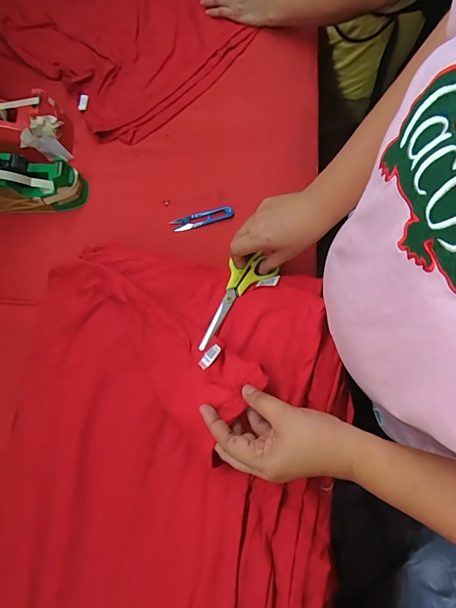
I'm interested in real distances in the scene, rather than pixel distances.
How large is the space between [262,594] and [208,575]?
0.207 ft

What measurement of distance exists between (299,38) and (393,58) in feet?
0.90

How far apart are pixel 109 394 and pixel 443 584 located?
2.445ft

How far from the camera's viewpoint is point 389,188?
0.23 metres

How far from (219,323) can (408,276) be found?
0.29m

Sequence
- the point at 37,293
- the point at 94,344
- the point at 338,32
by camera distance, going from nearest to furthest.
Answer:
the point at 94,344 < the point at 37,293 < the point at 338,32

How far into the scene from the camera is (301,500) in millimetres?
410

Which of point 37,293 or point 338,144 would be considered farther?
point 338,144

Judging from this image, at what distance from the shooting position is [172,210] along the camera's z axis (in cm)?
59.0

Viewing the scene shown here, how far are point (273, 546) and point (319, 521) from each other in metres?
0.06

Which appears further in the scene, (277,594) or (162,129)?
(162,129)

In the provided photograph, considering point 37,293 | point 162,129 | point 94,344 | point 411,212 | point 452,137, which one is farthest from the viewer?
point 162,129

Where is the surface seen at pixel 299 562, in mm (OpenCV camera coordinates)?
(79, 282, 391)

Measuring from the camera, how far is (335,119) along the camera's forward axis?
2.896 ft

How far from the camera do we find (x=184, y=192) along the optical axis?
0.59m

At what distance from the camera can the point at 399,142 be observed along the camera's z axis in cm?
22.4

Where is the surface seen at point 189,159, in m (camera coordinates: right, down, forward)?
(-0.067, -0.252, 0.602)

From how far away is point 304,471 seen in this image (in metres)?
0.33

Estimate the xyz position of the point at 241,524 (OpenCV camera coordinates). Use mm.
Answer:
(16, 250, 408)

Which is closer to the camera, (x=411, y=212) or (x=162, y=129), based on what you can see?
(x=411, y=212)

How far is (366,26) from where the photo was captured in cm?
69.0

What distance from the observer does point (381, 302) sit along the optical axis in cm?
27.9

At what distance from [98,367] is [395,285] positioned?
394 mm
